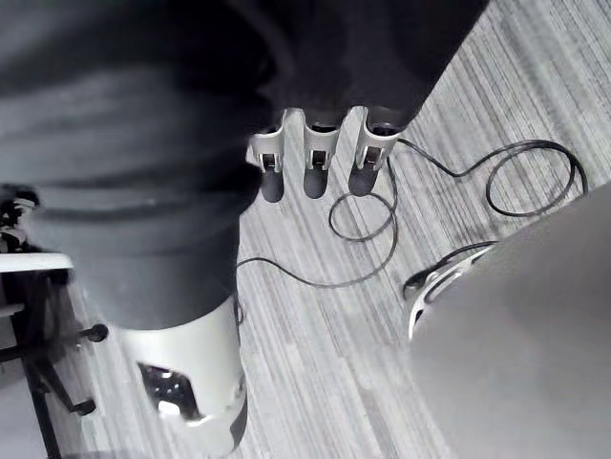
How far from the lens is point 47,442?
1325 mm

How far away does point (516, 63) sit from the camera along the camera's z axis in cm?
50.8

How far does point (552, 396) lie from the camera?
0.097 meters

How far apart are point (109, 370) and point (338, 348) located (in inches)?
40.48

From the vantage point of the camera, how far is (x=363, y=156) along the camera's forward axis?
140 millimetres

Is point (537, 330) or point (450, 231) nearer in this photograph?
point (537, 330)

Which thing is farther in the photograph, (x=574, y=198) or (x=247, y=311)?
(x=247, y=311)

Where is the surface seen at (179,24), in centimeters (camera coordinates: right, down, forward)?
(-1.6, -3.0, 4.0)

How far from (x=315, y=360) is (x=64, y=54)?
30.38 inches

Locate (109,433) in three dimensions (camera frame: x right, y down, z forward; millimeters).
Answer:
(-768, 793, 1204)

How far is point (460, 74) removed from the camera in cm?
55.1

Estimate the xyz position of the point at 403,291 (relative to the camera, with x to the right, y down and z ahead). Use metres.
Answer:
(0.230, 0.105, 0.618)

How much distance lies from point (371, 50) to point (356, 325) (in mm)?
663

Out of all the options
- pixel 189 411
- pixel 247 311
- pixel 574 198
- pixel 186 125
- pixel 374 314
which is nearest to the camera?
pixel 186 125

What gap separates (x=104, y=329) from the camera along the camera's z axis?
3.746 feet

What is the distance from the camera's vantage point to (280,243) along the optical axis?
775 millimetres

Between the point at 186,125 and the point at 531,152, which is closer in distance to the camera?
the point at 186,125

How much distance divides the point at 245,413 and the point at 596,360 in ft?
0.364

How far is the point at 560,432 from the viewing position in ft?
0.303

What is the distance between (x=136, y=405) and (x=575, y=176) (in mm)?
1444

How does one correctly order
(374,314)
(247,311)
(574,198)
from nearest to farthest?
(574,198), (374,314), (247,311)

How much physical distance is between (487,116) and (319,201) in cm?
37.0

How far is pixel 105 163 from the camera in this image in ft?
0.145
